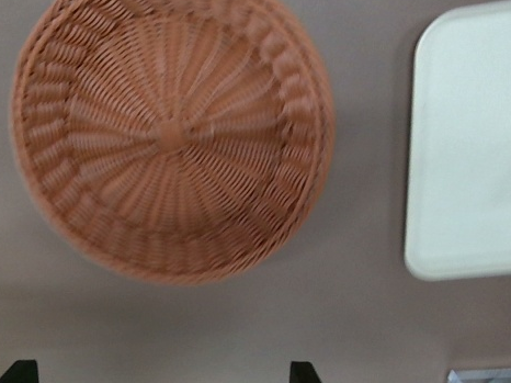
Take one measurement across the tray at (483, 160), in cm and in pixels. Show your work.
Real span ≈ 27.4 cm
Edge pixels: (475, 6), (475, 277)
Span in pixels = 277 - 6 = 271 px
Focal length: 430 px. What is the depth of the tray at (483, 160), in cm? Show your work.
Depth = focal length × real span / span in pixels = 430 × 27.4 / 271 = 43.5 cm
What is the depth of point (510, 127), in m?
0.406
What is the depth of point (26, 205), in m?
0.481
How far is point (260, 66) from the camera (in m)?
0.389
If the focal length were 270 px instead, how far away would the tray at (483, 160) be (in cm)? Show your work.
Depth = focal length × real span / span in pixels = 270 × 27.4 / 271 = 27.3 cm
